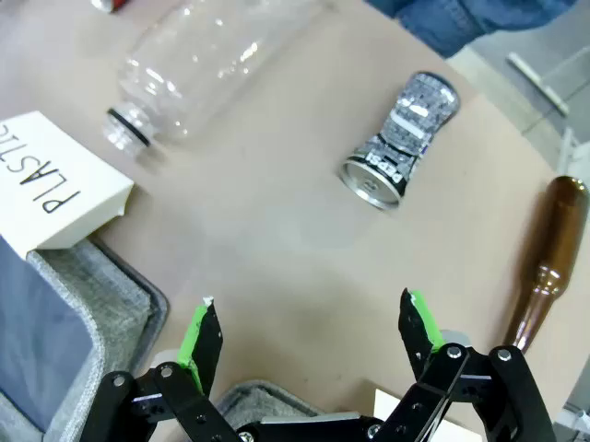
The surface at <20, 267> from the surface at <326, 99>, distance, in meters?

roughly 0.306 m

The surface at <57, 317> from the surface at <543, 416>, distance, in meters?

roughly 0.312 m

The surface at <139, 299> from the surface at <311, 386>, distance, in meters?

roughly 0.145 m

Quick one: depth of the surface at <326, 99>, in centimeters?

roughly 27.1 cm

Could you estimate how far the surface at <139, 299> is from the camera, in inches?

roughly 8.0 in

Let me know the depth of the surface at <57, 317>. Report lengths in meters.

roughly 0.224 m

